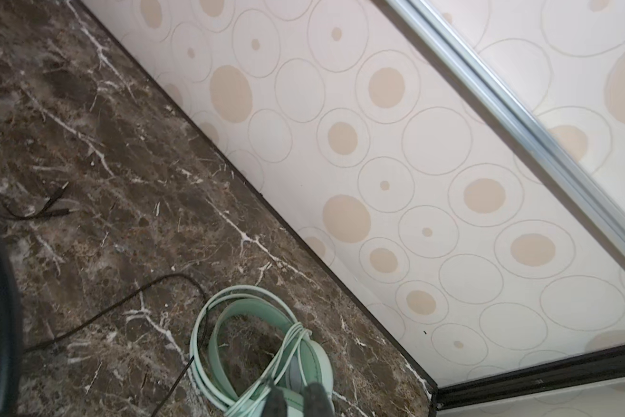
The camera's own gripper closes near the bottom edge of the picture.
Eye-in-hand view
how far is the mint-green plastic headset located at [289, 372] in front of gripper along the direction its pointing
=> approx. 9.4 in
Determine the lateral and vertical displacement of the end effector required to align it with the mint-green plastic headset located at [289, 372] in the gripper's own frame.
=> 0.3 in left / 11.1 in down
